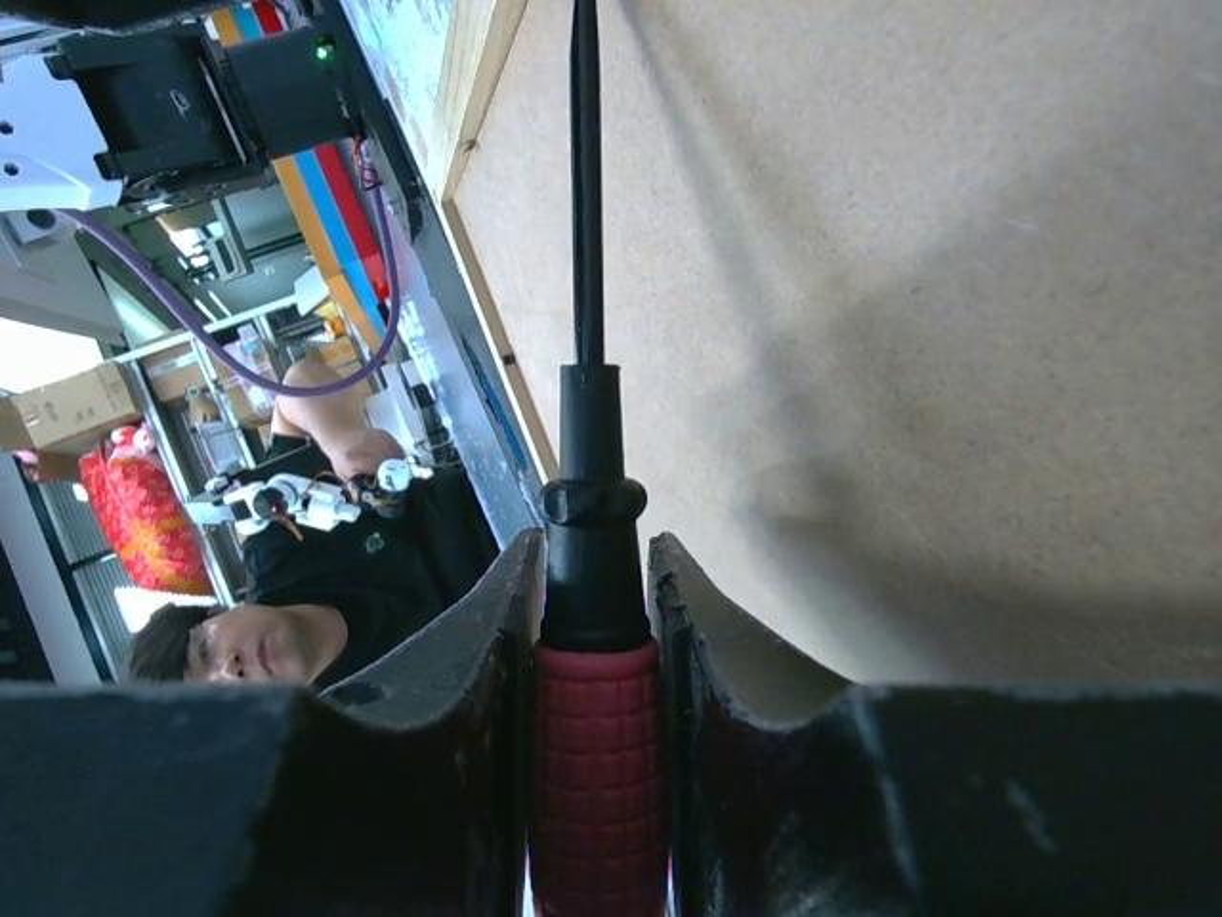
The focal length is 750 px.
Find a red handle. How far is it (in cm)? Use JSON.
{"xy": [596, 807], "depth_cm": 10.2}
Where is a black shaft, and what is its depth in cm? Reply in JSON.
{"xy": [583, 77], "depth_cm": 11.3}
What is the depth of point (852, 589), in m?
0.118
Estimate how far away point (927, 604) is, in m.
0.100
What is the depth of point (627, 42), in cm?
11.5
